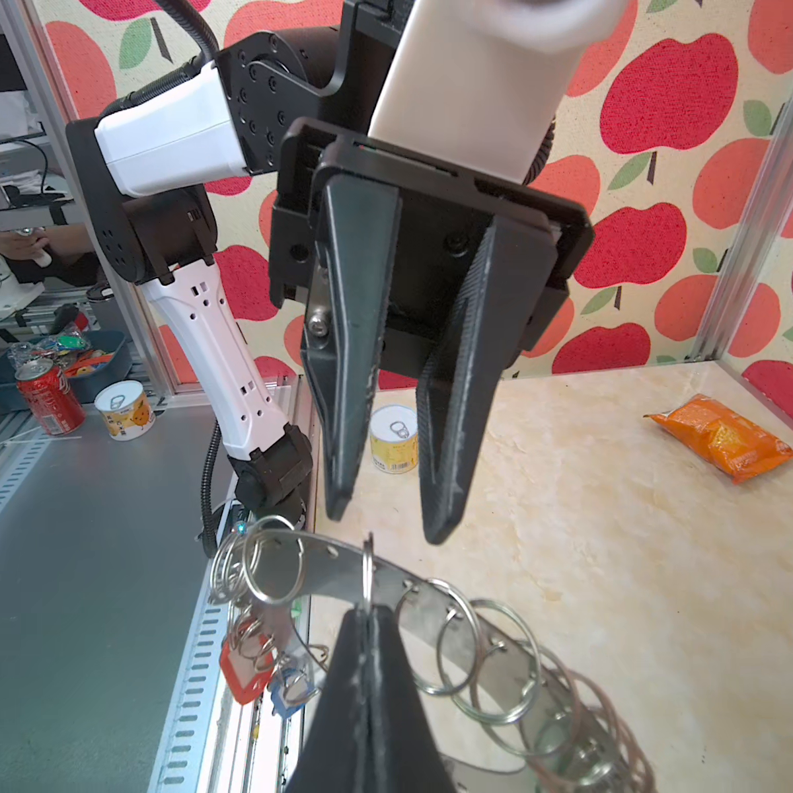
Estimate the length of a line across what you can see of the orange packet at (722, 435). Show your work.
Physical size ~ 8.0 cm
Edges: (707, 461), (736, 413)
Size in pixels = sqrt((736 - 707)**2 + (461 - 413)**2) = 56 px
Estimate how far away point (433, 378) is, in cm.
15.2
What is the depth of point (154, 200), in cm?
38.4
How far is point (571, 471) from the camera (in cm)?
62.4
